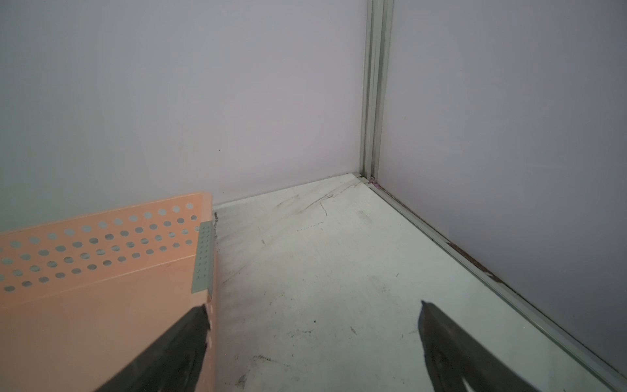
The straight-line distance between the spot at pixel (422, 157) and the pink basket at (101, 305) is 46.3cm.
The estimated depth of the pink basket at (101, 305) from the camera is 23.3cm.
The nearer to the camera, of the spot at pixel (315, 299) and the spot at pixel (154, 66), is the spot at pixel (315, 299).
